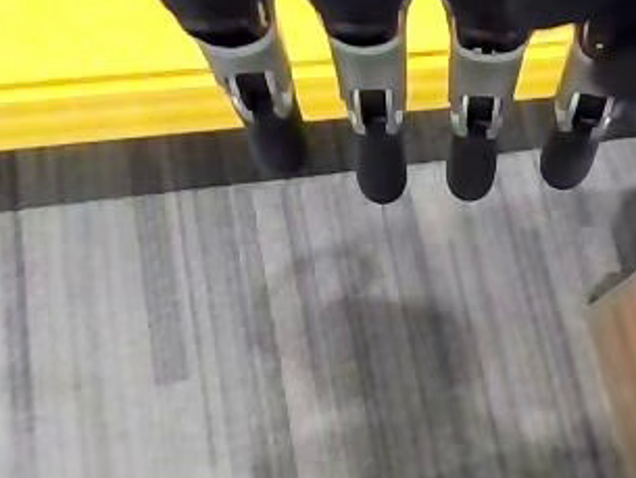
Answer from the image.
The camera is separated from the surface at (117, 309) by 24.5 inches.
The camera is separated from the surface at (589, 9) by 2.8 inches.
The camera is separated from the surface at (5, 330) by 24.4 inches.
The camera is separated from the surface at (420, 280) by 24.5 inches.
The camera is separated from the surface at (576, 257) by 24.5 inches.
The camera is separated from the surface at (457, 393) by 23.0 inches.
